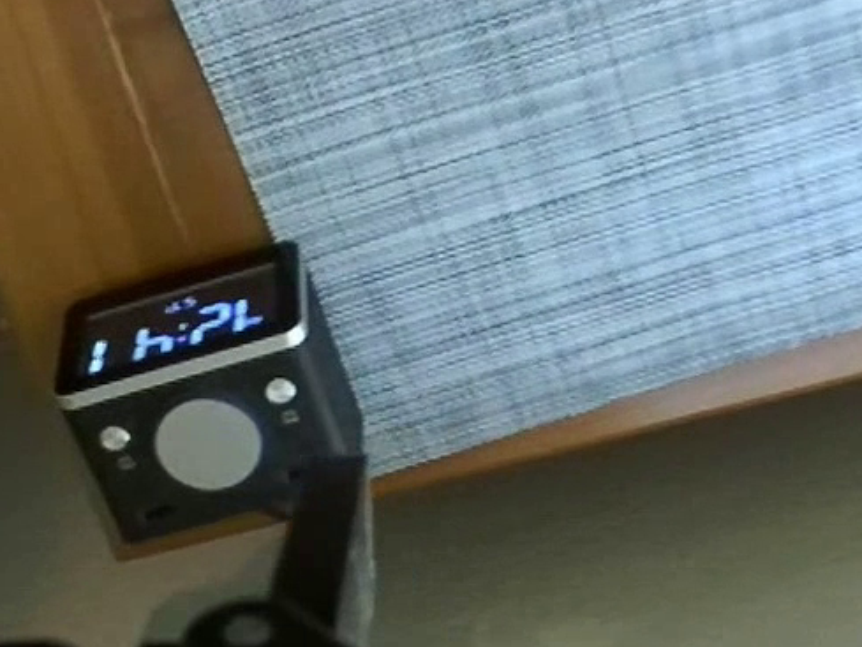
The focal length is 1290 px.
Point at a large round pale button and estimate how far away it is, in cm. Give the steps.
Position in the image: (207, 436)
Endpoints: (155, 431), (260, 457)
Span in pixels = √((260 − 155)² + (457 − 431)²) = 108 px
Physical span ≈ 4.0 cm
Depth = focal length × physical span ÷ span in pixels = 1290 × 4.0 ÷ 108 = 47.8 cm
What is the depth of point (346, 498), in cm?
14.4
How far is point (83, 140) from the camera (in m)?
0.51
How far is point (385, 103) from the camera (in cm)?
50.9
